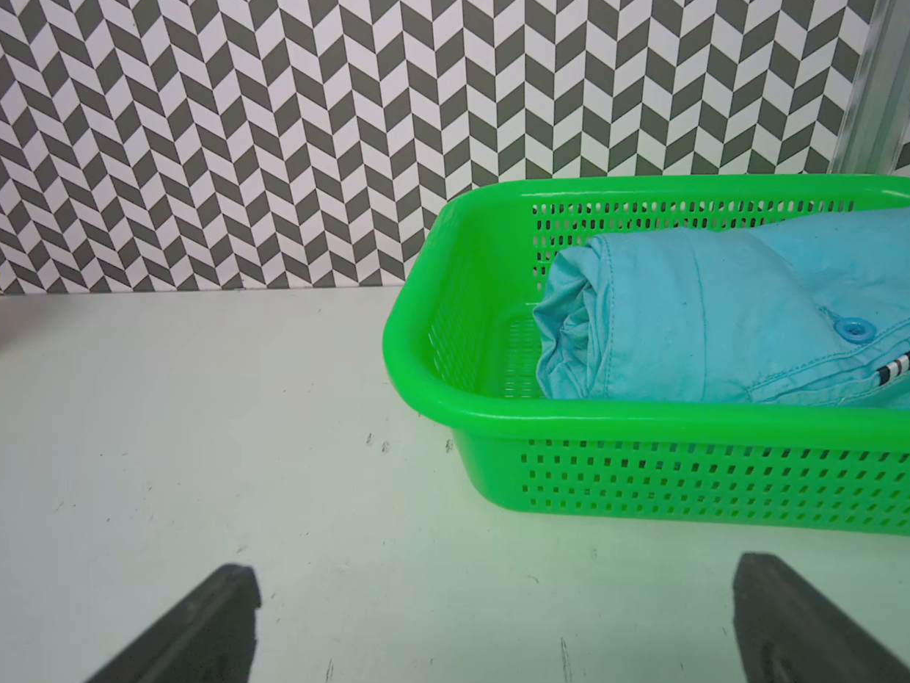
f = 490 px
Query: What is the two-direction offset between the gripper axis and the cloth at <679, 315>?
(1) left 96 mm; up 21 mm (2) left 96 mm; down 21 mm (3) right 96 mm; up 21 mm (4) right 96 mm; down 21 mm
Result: 4
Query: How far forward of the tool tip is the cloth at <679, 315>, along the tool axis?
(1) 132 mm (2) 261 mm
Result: 1
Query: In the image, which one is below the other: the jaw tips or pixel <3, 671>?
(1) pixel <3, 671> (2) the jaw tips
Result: 1
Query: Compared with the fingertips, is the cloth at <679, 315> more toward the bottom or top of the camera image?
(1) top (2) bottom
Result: 1
